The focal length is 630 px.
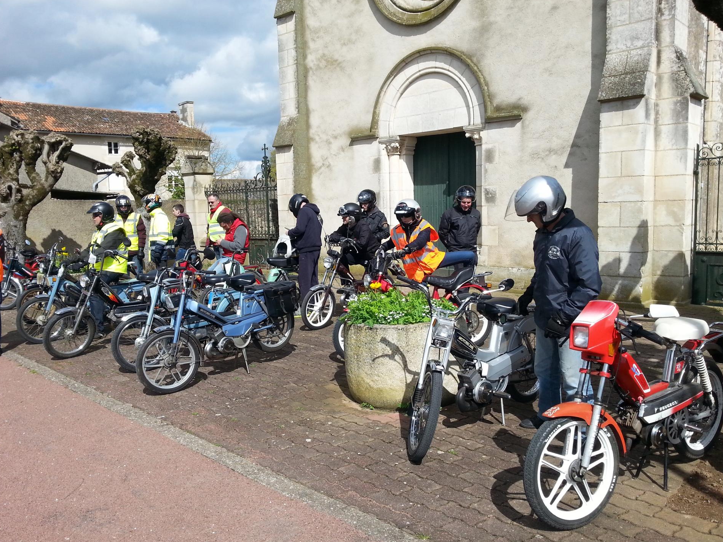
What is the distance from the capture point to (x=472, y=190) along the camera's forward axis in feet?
28.3

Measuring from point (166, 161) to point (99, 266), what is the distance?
8575mm

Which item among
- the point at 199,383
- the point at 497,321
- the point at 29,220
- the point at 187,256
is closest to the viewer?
the point at 497,321

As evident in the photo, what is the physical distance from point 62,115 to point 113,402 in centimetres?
4018

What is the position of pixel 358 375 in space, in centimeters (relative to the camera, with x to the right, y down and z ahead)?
(-3, 92, 552)

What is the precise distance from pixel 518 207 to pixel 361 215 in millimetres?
4977

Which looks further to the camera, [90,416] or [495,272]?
[495,272]

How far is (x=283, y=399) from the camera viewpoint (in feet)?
19.6

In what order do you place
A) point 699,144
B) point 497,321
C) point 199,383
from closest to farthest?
point 497,321, point 199,383, point 699,144

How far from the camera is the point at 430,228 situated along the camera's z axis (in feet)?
23.1

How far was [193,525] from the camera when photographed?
3607mm

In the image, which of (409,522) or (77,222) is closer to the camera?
(409,522)

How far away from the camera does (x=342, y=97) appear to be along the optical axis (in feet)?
44.5

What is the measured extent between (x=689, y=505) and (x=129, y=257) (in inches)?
391

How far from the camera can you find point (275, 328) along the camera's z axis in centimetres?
740

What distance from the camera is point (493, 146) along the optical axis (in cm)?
1106

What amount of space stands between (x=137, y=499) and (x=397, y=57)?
10441mm

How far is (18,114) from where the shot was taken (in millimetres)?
36448

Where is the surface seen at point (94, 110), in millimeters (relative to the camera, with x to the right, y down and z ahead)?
(-18420, -11086, 43355)

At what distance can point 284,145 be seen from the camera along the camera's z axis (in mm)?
14327

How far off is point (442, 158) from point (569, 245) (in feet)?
28.2

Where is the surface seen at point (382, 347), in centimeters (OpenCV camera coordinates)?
(18, 65, 535)

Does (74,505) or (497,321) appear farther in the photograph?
(497,321)
